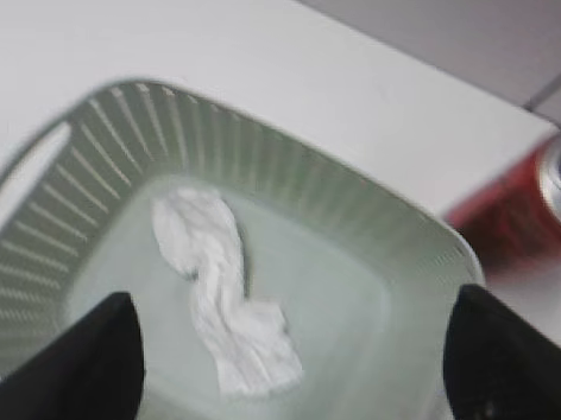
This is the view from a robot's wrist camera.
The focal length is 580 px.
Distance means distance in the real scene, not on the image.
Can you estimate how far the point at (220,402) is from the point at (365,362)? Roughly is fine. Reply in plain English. ~9 cm
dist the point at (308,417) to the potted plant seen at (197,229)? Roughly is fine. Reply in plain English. I don't see any potted plant in this image.
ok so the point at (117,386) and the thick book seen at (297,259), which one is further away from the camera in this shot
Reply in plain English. I can't spot any thick book.
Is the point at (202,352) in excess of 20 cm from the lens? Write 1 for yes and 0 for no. 1
